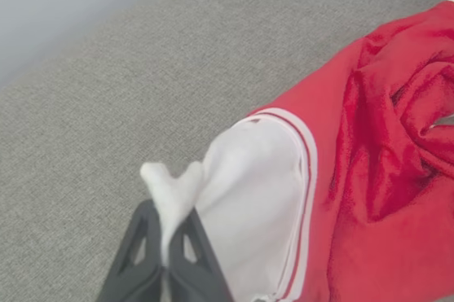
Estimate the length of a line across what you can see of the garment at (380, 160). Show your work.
Actual size ≈ 16.7 cm
Endpoints: (336, 54), (437, 298)
Size in the image = √((437 − 336)² + (298 − 54)²) = 264 px
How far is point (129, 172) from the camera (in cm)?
28.6
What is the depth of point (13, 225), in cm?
27.2
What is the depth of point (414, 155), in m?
0.229
